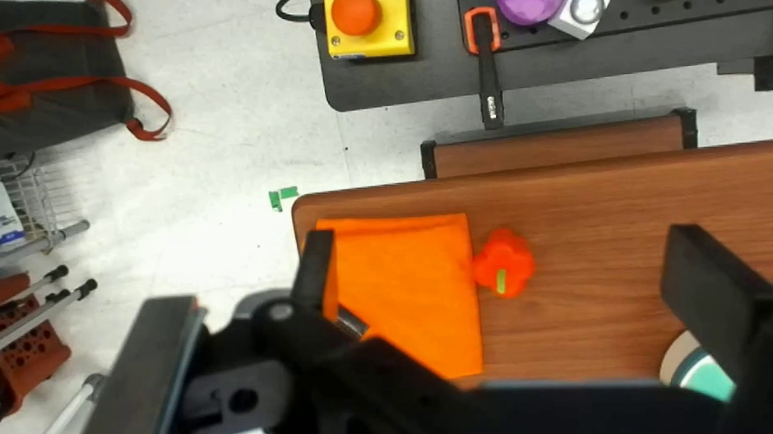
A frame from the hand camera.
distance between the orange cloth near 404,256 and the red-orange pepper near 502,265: 99mm
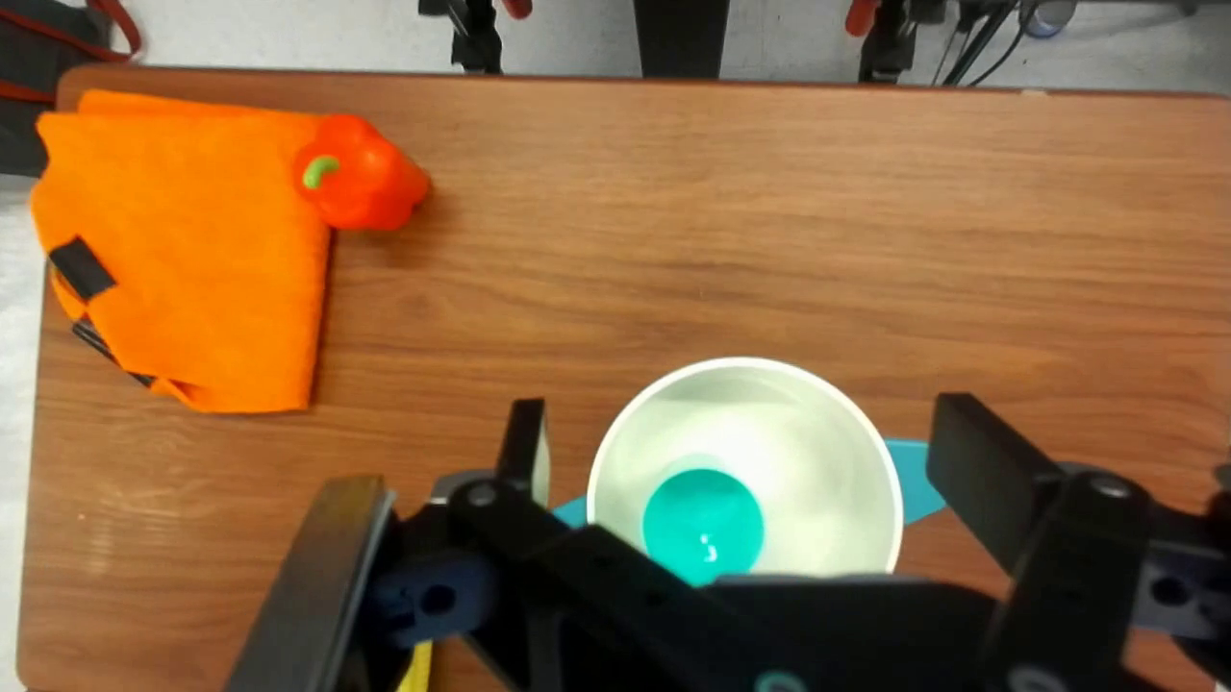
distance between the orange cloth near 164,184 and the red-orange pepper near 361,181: 130mm
